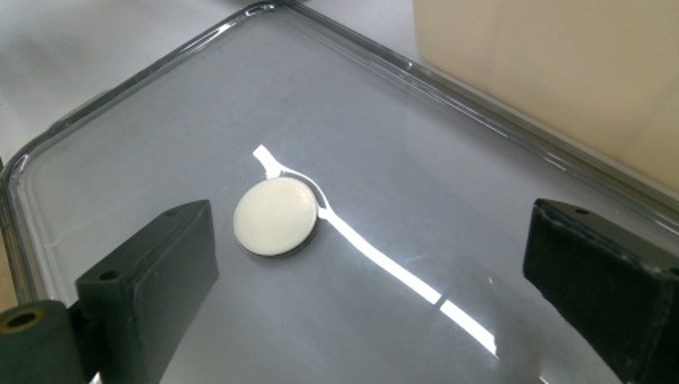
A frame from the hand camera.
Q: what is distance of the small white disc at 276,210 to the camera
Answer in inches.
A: Approx. 5.6 in.
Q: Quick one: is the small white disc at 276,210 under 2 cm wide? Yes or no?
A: No.
